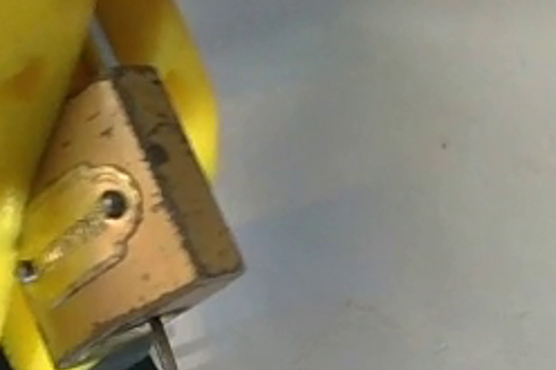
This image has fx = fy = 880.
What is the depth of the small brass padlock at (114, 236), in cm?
9.6
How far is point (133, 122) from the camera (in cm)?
9.1
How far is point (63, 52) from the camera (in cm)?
9.1
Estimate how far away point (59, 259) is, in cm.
9.9
